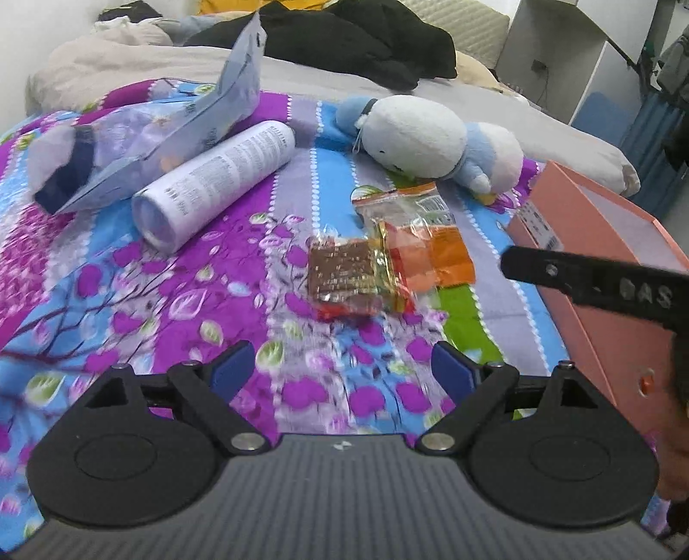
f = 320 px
Query: Of the point at x=141, y=53 and the floral blanket at x=128, y=301, which has the smaller depth?
Result: That would be the floral blanket at x=128, y=301.
Query: How much distance separates the camera from the point at x=93, y=207? A rough figure will do.
Result: Estimated at 0.21m.
Query: the depth at the point at x=485, y=24? A rough figure will do.
Result: That's 1.38m.
